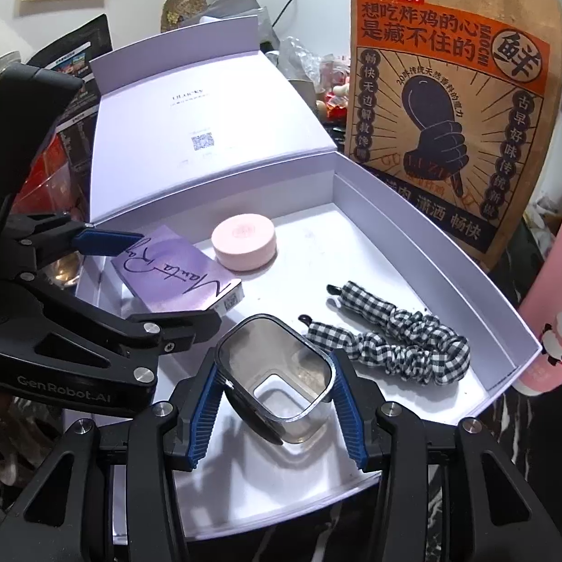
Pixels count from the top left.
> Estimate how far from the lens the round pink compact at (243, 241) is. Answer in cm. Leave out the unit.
20.6
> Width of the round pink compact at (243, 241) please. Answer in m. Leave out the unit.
0.047
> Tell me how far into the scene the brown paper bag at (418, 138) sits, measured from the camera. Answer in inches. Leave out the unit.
6.6
